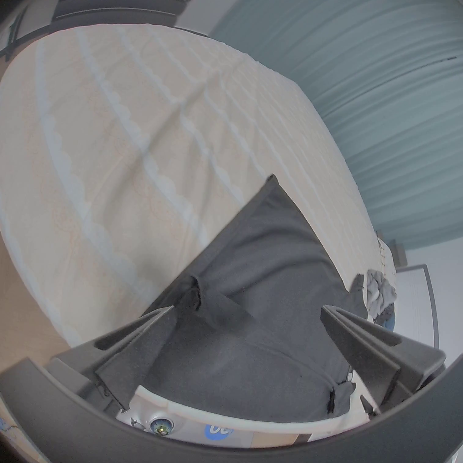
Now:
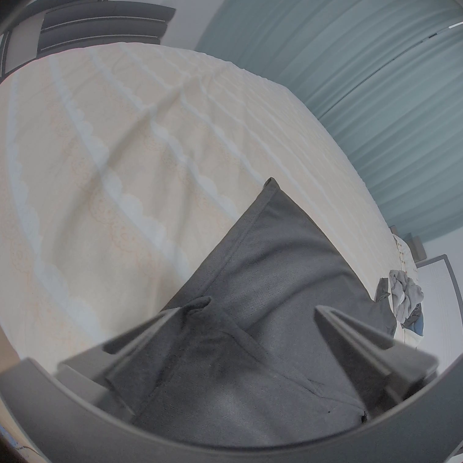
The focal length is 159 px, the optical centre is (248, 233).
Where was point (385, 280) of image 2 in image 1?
[362, 276]
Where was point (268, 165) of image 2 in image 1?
[271, 162]
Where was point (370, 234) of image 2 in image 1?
[354, 234]
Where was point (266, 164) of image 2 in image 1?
[270, 162]
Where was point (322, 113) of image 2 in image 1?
[328, 112]
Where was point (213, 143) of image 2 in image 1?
[229, 139]
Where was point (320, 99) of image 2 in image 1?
[328, 100]
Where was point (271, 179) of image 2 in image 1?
[272, 176]
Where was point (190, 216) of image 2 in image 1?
[209, 198]
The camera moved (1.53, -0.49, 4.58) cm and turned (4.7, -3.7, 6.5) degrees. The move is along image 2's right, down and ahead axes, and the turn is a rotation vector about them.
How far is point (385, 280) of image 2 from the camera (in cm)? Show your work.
In image 1: (362, 276)
Lens distortion: too large to triangulate
Depth by eye ≈ 39.3 cm
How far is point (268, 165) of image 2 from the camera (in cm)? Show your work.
In image 1: (271, 162)
Lens distortion: small
Without the rotation = (271, 162) rotated by (-4.7, 3.7, -6.5) degrees = (273, 174)
Shift in y = 174 − 165 = 9 px, too small to triangulate
Depth by eye ≈ 23.6 cm
